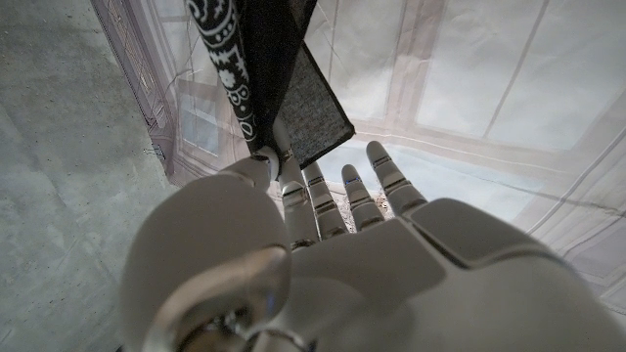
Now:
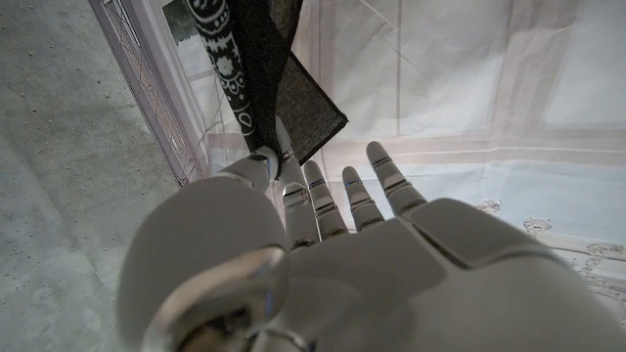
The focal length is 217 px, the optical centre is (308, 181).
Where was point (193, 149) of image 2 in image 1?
[162, 91]
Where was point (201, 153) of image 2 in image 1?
[170, 96]
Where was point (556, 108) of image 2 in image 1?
[421, 113]
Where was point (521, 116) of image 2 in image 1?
[403, 115]
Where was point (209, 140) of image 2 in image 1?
[179, 85]
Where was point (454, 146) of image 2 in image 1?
[364, 128]
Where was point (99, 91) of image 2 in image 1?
[60, 8]
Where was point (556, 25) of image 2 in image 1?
[421, 57]
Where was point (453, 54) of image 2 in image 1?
[365, 59]
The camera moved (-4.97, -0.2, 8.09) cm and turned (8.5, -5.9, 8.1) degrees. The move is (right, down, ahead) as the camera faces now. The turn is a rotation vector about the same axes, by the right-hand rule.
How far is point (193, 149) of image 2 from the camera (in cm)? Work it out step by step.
In image 1: (162, 91)
Lens distortion: small, but non-square pixels can throw off triangulation
Estimated depth ≈ 56.6 cm
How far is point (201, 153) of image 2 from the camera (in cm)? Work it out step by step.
In image 1: (170, 96)
Lens distortion: small, but non-square pixels can throw off triangulation
Estimated depth ≈ 55.8 cm
